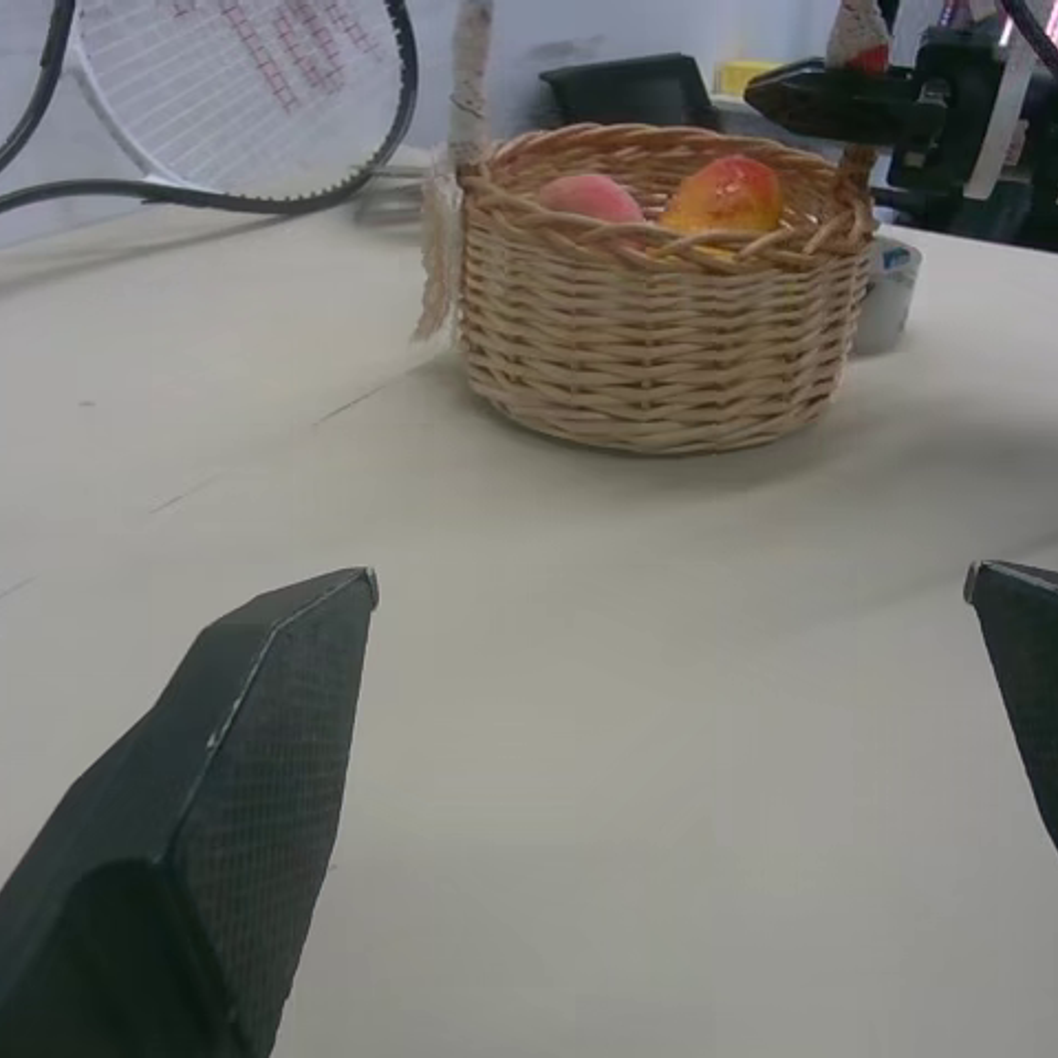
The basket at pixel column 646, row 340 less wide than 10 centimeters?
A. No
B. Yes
A
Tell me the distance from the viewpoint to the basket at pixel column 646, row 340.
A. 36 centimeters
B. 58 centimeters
A
